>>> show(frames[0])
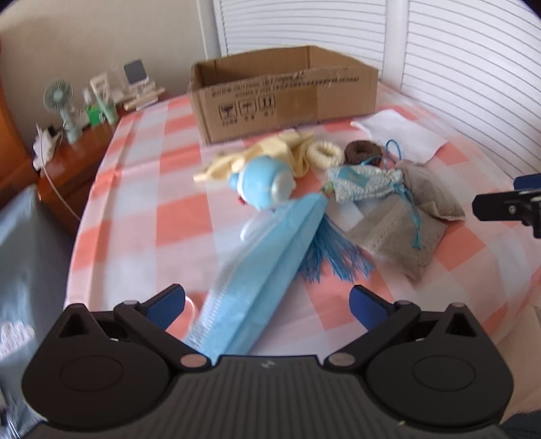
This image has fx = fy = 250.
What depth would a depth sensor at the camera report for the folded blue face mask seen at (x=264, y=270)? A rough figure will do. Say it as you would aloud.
sixteen centimetres
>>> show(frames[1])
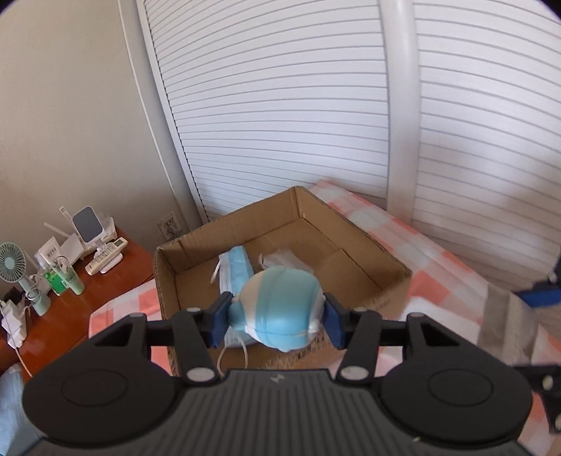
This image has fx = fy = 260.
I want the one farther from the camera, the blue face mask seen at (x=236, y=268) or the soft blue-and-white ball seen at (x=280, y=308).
the blue face mask
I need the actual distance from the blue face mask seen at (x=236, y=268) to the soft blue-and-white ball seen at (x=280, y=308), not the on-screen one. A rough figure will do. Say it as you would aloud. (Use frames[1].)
twenty-four centimetres
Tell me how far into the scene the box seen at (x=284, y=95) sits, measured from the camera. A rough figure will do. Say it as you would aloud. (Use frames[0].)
twenty-eight centimetres
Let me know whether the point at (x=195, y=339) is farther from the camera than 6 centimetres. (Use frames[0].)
yep
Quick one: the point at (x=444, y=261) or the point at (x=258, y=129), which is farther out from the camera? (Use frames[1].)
the point at (x=258, y=129)
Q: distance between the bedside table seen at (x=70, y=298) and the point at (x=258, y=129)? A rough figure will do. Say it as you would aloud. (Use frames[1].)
sixty-four centimetres
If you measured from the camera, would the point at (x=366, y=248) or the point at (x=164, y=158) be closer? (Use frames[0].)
the point at (x=366, y=248)
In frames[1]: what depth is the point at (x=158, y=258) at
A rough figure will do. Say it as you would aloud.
thirty-five centimetres
